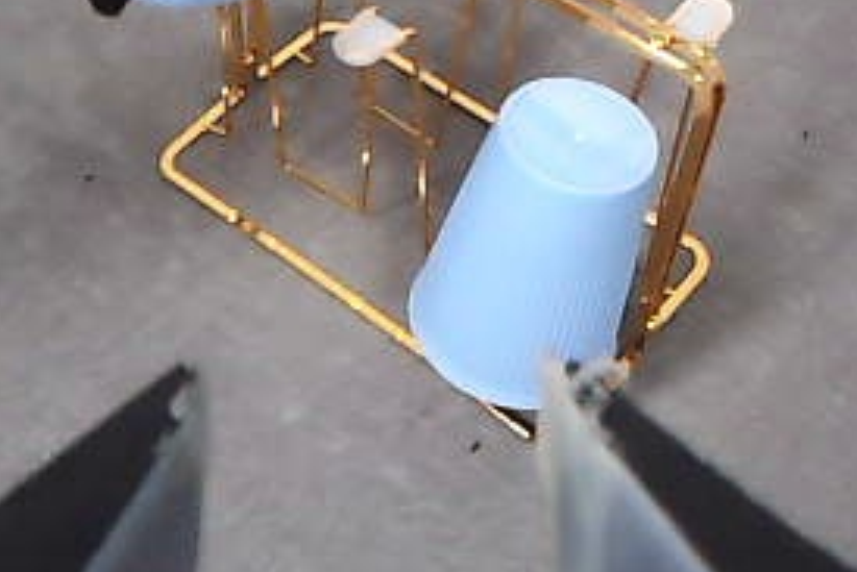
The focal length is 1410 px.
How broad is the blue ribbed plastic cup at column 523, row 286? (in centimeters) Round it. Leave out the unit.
7
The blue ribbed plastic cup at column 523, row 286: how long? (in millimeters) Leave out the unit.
124
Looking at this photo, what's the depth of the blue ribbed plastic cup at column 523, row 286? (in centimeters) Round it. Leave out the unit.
48
